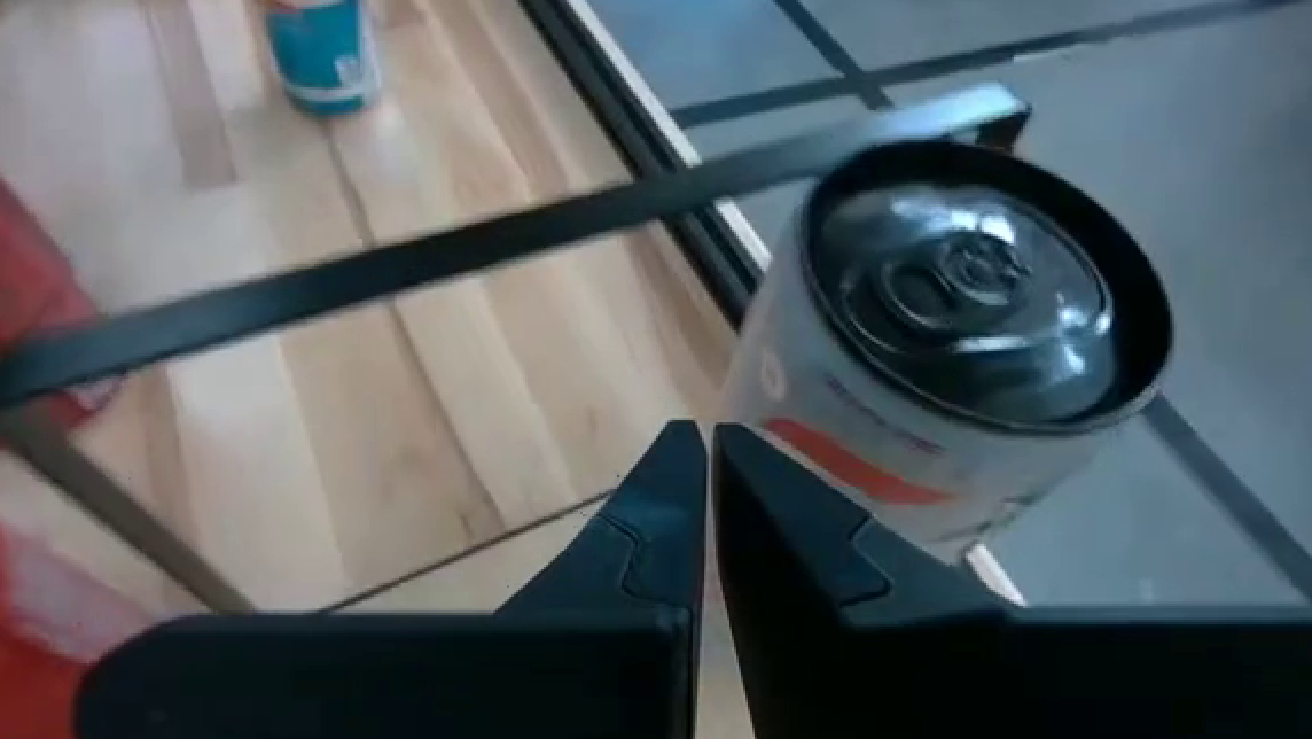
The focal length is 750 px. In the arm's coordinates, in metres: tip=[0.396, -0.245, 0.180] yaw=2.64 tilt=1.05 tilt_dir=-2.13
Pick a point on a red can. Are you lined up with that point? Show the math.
Red can: at (1, 292)
Where the gripper would land if it went straight down: (631, 727)
Gap right in the image ≈ -0.205 m
Gap up in the image ≈ 0.100 m
Image right, in the arm's axes = (cos(yaw), sin(yaw)) = (cos(2.64), sin(2.64)) = (-0.877, 0.481)
Image up, in the arm's axes = (-sin(yaw), cos(yaw)) = (-0.481, -0.877)
Move = gap right × image right + gap up × image up = -0.205 × (-0.877, 0.481) + 0.100 × (-0.481, -0.877) = (0.132, -0.186) m
New position = tip + move = (0.396, -0.245) + (0.132, -0.186) = (0.528, -0.431) m
Length of the move = √(0.132² + (-0.186)²) = 0.228 m
Lined up (within 0.02 m)? 0.228 ≥ 0.02, so no
